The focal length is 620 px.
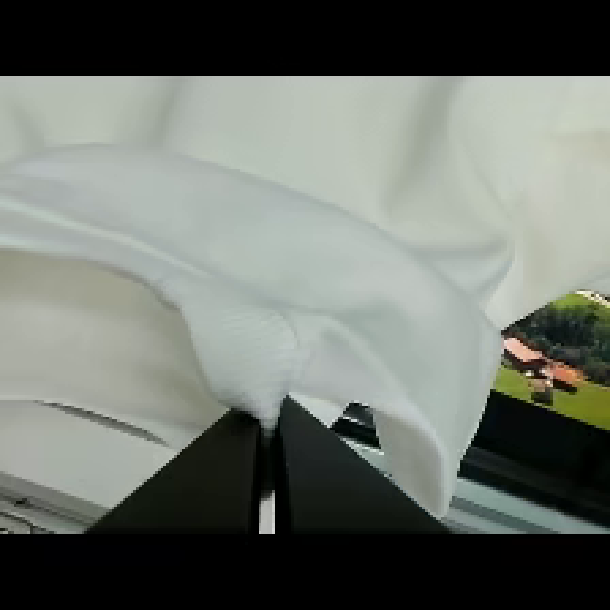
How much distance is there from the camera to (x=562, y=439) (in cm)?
43.4

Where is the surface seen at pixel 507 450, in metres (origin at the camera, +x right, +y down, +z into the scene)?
(0.170, 0.081, 0.438)

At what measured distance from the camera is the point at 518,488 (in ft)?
1.462

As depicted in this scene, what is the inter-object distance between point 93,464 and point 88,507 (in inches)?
1.49

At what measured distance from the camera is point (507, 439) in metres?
0.435

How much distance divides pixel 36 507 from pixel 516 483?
35.0 cm

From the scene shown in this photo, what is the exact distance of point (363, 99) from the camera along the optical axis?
26.2 cm

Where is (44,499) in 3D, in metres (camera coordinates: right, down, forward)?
(-0.163, 0.122, 0.462)

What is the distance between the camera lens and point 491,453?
441 mm

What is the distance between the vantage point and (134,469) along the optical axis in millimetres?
452

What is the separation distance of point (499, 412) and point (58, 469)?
31.5 centimetres

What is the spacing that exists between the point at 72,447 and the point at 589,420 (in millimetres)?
359

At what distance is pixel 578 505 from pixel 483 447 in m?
0.082

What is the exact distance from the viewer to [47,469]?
0.455 metres

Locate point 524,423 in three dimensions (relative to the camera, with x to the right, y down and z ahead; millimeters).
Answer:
(178, 61, 431)

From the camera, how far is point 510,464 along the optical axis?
1.449 feet

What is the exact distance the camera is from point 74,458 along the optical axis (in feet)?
1.477
